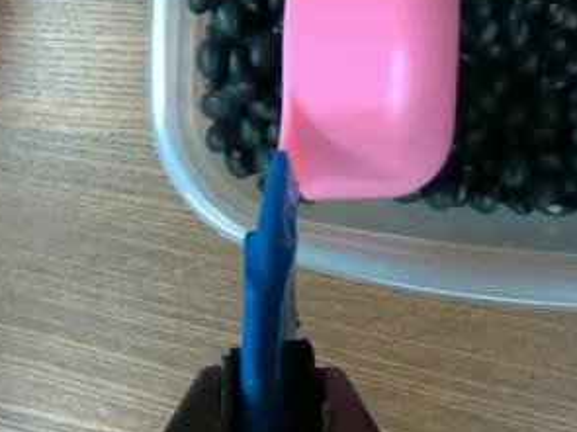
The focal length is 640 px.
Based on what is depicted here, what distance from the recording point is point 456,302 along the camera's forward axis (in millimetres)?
221

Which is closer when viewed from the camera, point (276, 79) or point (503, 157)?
point (276, 79)

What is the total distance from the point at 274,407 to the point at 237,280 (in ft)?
0.522

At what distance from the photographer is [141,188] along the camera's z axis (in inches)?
9.50

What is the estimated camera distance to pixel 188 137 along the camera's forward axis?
15.7 centimetres

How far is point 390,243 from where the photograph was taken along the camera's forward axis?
157 mm

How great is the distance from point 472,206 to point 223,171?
0.072 meters

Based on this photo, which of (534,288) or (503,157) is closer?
(534,288)

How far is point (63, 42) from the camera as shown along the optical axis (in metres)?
0.239

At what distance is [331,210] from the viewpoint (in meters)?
0.181

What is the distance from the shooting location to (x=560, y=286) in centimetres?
14.6

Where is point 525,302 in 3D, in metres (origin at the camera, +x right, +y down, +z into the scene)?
(0.055, 0.020, 0.149)

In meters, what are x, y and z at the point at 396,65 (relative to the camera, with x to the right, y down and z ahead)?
(0.023, -0.032, 0.132)

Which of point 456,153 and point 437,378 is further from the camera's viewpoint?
point 437,378

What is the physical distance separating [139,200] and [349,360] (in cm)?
9.8

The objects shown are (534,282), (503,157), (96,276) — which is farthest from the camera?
(96,276)

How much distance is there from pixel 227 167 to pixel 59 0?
0.412 ft

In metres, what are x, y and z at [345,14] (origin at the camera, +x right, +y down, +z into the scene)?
(0.012, -0.043, 0.132)

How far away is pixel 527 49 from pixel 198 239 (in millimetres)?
131

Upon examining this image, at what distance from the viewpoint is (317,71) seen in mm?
132

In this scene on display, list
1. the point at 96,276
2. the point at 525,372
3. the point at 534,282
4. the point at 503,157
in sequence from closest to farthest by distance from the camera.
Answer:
the point at 534,282 → the point at 503,157 → the point at 525,372 → the point at 96,276

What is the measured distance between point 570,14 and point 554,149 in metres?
0.038

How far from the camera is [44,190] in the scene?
251 millimetres
